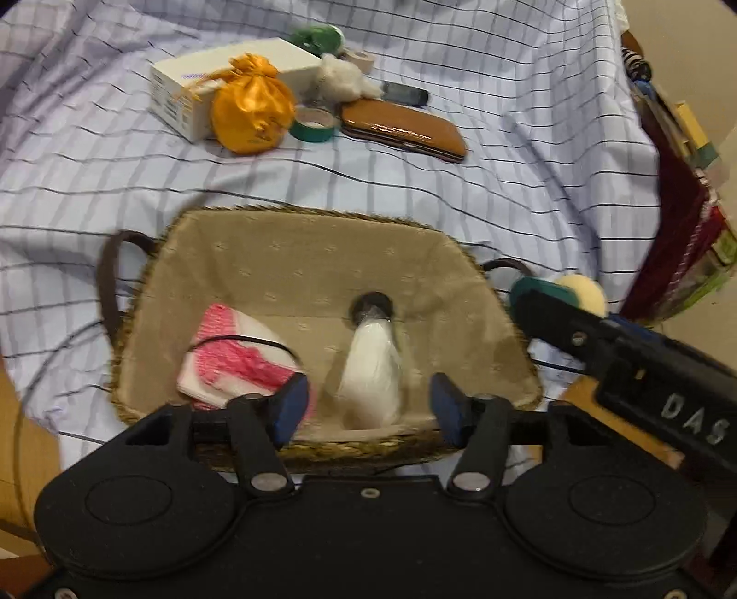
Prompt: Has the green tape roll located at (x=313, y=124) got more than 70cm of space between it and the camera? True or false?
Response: false

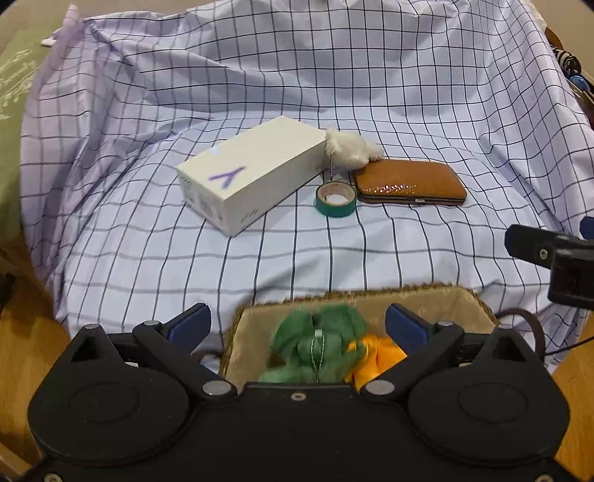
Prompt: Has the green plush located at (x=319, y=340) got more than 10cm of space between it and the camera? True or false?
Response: true

